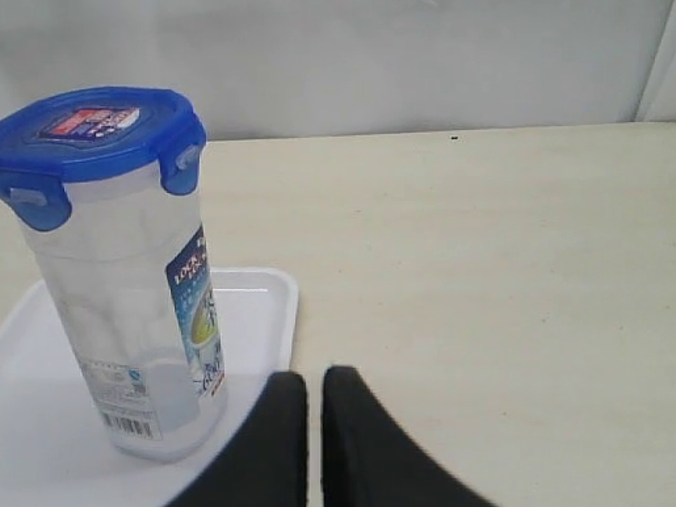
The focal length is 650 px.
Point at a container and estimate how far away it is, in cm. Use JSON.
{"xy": [95, 166], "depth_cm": 23.8}
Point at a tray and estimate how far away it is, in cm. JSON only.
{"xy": [13, 487], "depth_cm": 34.2}
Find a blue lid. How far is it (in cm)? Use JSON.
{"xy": [88, 134], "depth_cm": 25.9}
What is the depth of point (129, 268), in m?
0.270
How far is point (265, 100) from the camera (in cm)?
67.8
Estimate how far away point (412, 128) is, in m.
0.669
